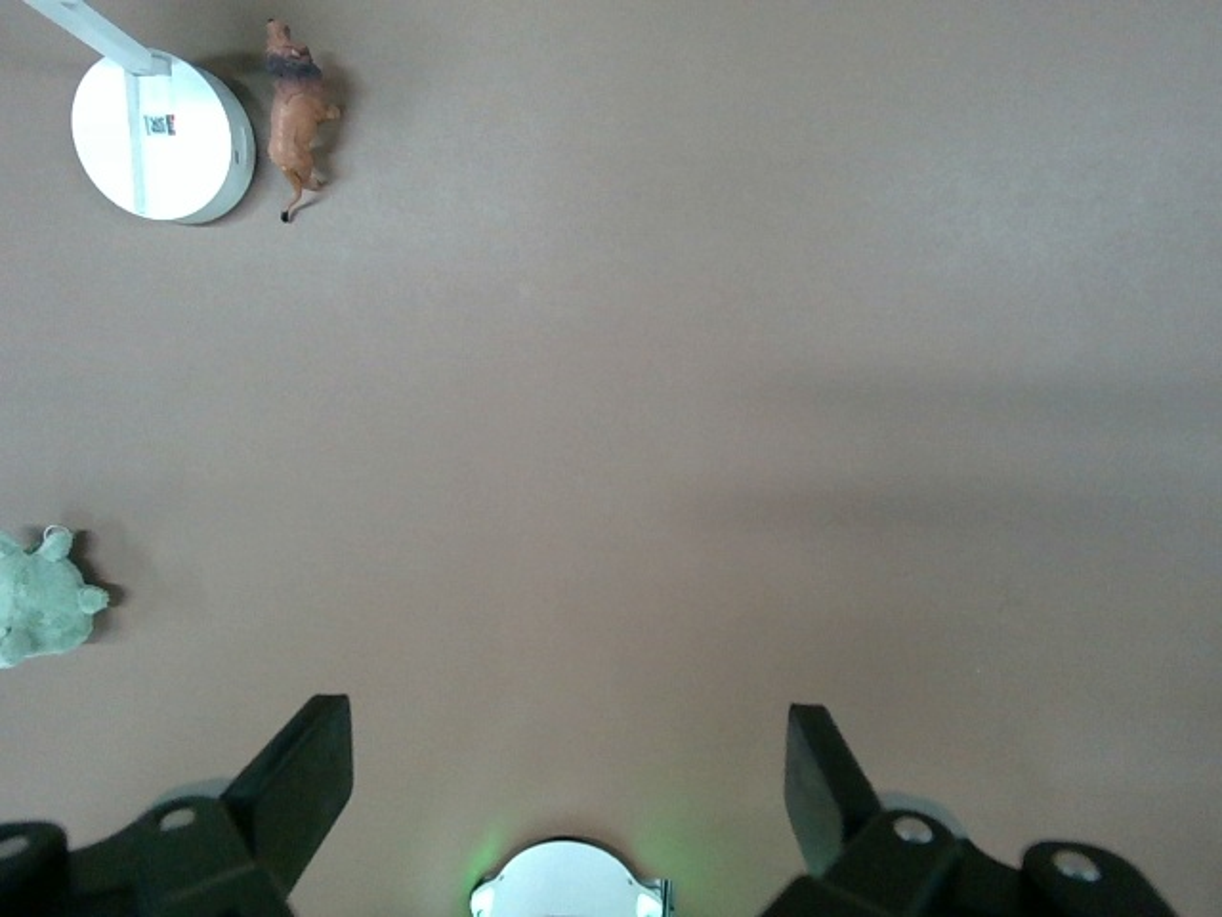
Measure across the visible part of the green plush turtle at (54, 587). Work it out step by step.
Actual size ~ 10.8 cm
Opposite edges: (54, 526), (54, 652)
Size in pixels = 652 - 526 = 126 px
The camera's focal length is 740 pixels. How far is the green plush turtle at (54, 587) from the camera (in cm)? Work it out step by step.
Distance from the camera = focal length * actual size / size in pixels = 740 * 10.8 / 126 = 63.4 cm
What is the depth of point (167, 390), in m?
0.618
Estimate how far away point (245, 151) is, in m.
0.558
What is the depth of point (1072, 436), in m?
0.611
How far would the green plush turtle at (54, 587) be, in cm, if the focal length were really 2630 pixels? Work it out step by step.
Distance from the camera = focal length * actual size / size in pixels = 2630 * 10.8 / 126 = 225.4 cm
